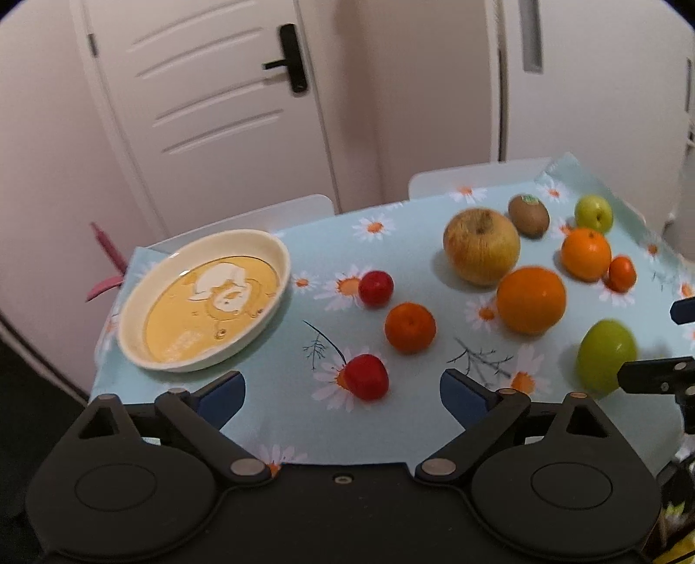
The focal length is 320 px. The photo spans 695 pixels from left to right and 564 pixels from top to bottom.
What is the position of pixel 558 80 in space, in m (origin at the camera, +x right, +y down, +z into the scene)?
(0.373, -0.380, 0.368)

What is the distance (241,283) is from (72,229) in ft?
2.654

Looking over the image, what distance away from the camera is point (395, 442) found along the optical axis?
0.199m

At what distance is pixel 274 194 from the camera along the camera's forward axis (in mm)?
1247

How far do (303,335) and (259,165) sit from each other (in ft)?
3.513

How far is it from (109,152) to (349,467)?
4.502ft

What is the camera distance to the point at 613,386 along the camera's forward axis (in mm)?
162

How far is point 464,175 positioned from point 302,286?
272 millimetres

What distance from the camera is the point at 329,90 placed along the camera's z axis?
39.38 inches

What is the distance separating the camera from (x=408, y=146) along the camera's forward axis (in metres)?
0.840

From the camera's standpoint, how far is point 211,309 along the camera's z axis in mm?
318

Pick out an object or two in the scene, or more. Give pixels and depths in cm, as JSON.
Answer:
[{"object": "small round red fruit", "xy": [365, 376], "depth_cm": 21.5}]

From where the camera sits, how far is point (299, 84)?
37.62 inches

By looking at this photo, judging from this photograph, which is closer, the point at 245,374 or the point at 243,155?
the point at 245,374

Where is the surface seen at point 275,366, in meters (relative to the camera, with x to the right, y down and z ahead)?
(-0.056, 0.055, 0.261)

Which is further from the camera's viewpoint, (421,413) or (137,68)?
(137,68)

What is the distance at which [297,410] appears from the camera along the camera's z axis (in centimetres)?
22.8

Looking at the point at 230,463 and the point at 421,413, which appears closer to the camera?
the point at 230,463
